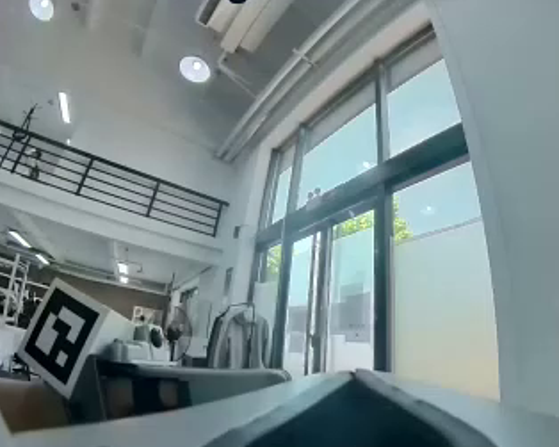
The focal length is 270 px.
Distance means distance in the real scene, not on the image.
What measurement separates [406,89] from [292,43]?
82.52 inches

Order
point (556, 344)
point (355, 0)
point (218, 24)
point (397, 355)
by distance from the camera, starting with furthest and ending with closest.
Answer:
1. point (218, 24)
2. point (355, 0)
3. point (397, 355)
4. point (556, 344)

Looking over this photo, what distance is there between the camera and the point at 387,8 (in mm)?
2429

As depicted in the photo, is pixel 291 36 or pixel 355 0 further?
pixel 291 36

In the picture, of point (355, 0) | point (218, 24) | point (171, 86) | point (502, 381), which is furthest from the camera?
point (171, 86)

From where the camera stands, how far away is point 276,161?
4694 millimetres

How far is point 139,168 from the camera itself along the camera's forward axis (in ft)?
14.166

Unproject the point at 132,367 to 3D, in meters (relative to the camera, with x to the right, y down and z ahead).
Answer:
(-0.093, 0.083, 0.148)

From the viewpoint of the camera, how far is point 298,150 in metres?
3.959

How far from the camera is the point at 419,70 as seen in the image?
2.323 m

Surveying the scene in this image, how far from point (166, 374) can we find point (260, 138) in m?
4.828

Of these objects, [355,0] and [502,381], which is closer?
[502,381]

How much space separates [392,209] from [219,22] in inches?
134.97

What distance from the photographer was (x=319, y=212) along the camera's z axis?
9.638 ft

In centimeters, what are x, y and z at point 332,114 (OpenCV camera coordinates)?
(67.8, -153.1, 358.3)

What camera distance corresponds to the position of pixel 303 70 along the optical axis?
3510 millimetres

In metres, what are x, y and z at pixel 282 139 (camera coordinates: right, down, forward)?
(0.012, -1.425, 4.563)

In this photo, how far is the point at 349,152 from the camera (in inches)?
112.62

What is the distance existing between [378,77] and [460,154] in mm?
1696

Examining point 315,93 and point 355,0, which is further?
point 315,93

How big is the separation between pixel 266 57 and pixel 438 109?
3.054 metres

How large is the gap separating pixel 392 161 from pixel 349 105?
1.466 m

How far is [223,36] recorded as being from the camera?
359.3 centimetres
